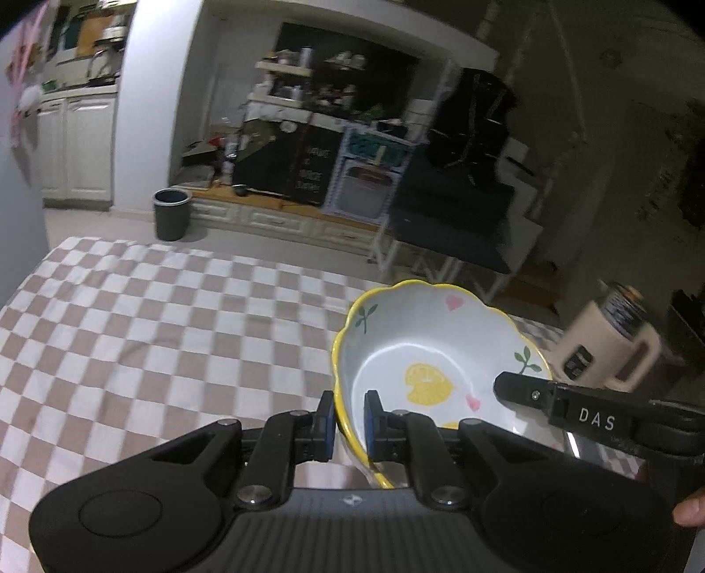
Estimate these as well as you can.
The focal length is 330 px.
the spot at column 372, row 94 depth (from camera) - 5.8 feet
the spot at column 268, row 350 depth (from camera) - 1.4 feet
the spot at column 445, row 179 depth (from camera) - 6.0 feet
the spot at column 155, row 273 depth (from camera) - 1.5 feet
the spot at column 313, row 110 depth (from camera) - 5.4 feet
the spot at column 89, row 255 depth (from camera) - 1.4 feet
